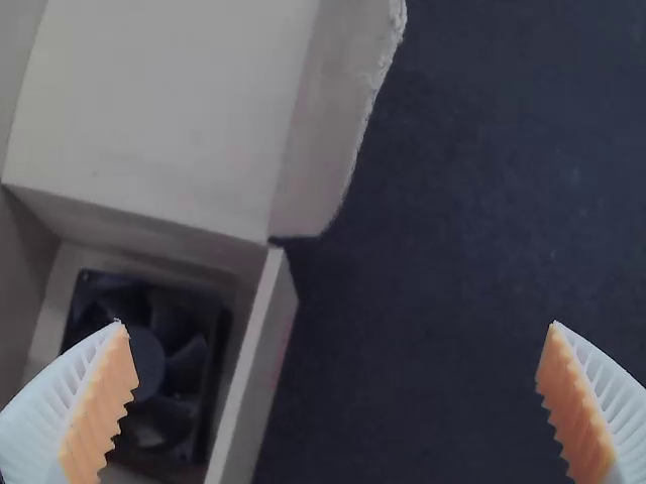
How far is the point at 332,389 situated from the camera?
310mm

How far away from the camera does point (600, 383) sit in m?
0.104

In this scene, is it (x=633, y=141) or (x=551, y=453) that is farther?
(x=633, y=141)

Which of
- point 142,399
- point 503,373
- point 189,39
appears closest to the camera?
point 189,39

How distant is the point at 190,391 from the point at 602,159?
320mm

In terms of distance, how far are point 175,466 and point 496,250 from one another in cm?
23.5

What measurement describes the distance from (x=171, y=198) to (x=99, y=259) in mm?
133

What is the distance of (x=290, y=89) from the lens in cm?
23.7

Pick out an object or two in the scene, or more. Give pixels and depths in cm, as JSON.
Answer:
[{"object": "box", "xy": [251, 383], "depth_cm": 24.2}, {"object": "lid", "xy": [163, 111], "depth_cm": 24.3}, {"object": "fan", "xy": [151, 393], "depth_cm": 27.5}]

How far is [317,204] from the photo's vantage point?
221mm

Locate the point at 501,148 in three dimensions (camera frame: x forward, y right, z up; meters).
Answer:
(0.363, 0.117, 0.073)

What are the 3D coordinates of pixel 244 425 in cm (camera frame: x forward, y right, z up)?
(24.8, -4.0, -8.0)

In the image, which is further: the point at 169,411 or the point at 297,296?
the point at 297,296

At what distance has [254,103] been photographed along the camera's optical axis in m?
0.239

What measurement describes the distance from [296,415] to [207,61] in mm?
197

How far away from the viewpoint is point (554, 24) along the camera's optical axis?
40.7 cm

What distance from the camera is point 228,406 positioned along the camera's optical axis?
23.0 centimetres

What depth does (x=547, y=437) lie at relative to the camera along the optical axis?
0.964 ft
